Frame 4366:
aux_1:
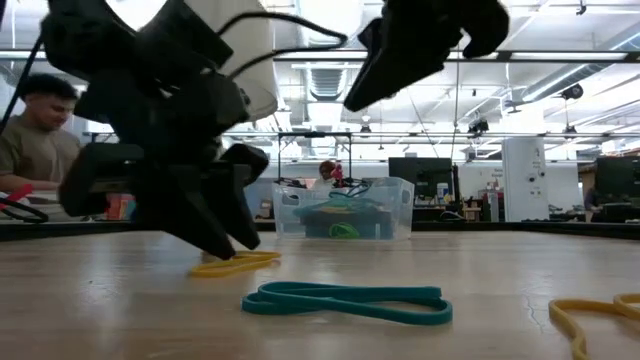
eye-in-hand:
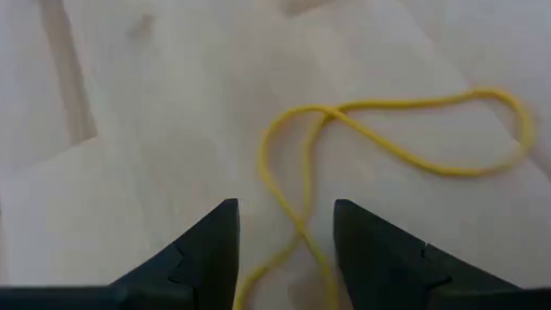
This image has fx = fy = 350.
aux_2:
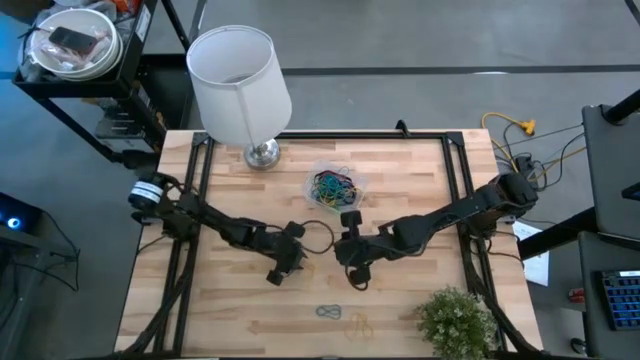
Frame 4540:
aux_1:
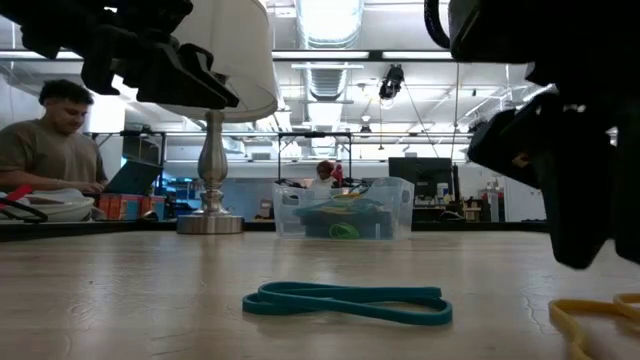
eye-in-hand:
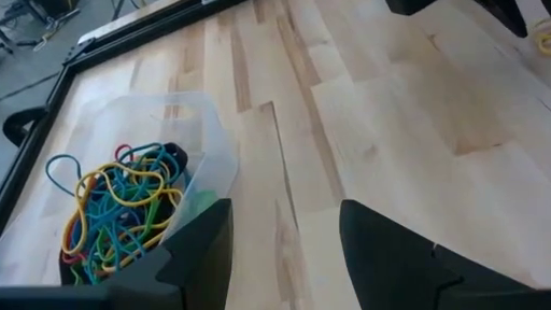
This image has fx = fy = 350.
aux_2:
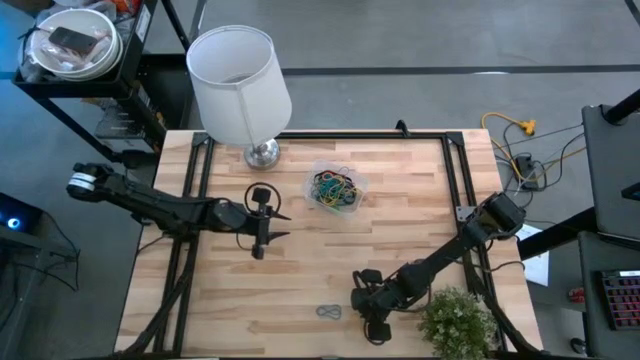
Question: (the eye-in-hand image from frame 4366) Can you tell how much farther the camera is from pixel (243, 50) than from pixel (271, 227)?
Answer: 1.0 in

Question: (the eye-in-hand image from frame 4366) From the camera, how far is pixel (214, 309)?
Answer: 2.8 in

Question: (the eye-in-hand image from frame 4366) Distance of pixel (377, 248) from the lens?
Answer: 3.0 in

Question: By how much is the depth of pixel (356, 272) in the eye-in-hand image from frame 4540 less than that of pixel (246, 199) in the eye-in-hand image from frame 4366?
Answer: 0.9 in

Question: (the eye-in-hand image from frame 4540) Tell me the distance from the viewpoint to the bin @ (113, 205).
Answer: 11.2 in

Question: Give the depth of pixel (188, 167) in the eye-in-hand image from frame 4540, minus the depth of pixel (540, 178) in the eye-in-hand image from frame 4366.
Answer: 10.1 in

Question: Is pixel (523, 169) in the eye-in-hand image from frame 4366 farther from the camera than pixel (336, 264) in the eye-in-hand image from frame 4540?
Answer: no

